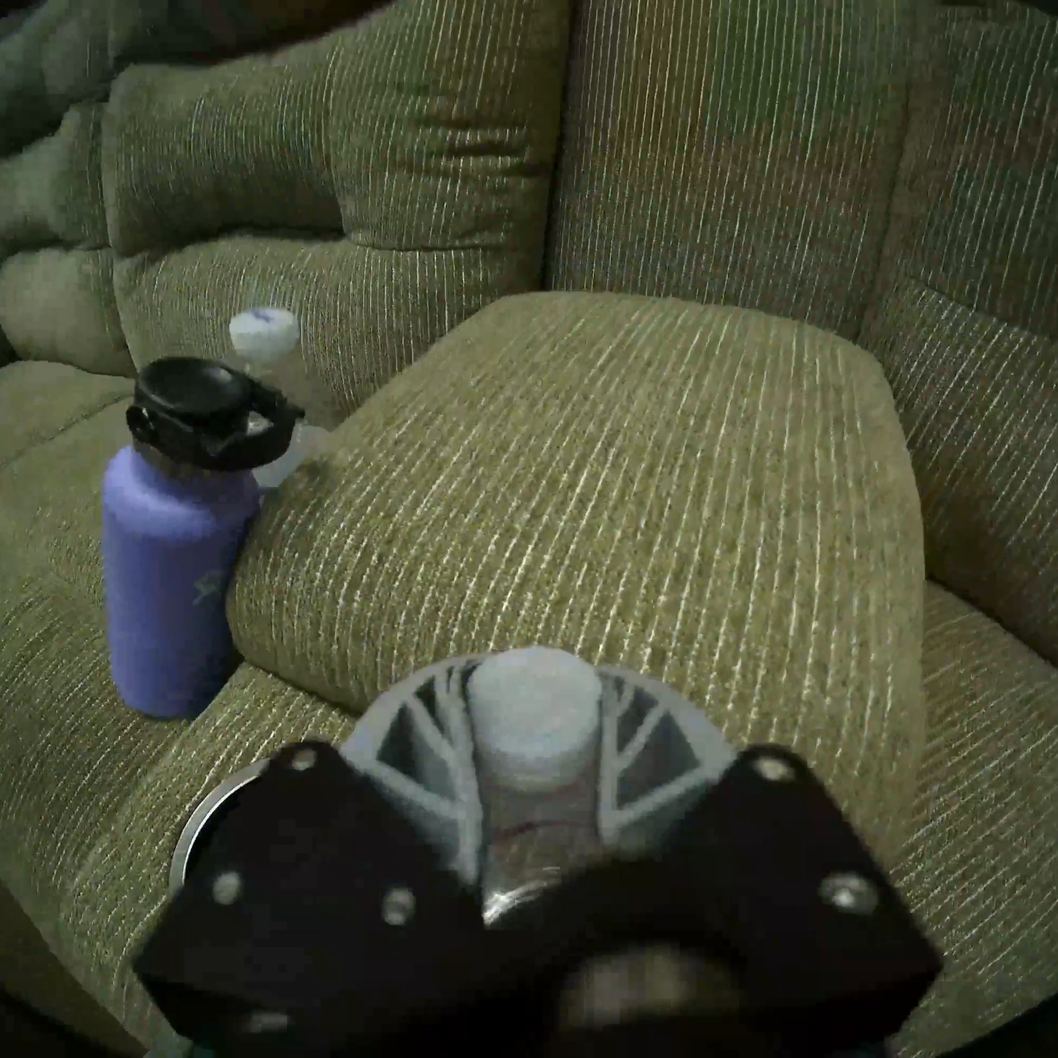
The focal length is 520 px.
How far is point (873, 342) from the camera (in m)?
0.379
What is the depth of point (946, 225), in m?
0.296
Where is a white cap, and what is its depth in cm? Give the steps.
Position in the image: (535, 696)
Endpoints: (526, 648), (550, 790)
Span in pixels = √((550 - 526)² + (790 - 648)²) = 144 px
Actual span ≈ 2.9 cm
Depth = focal length × actual span / span in pixels = 520 × 2.9 / 144 = 10.5 cm
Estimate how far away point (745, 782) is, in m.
0.074
